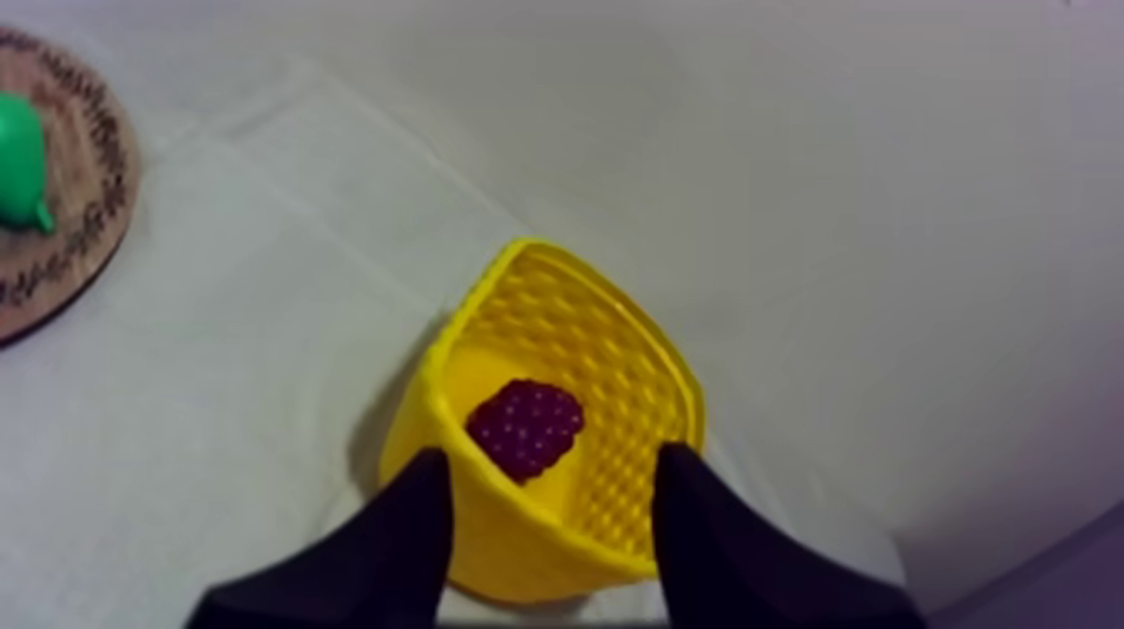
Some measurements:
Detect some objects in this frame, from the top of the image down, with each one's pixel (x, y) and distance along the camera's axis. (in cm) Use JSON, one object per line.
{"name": "round wooden board", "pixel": [92, 156], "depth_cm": 32.6}
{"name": "yellow plastic basket", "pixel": [541, 311], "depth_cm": 46.7}
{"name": "dark red raspberry", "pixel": [527, 427], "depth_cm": 39.5}

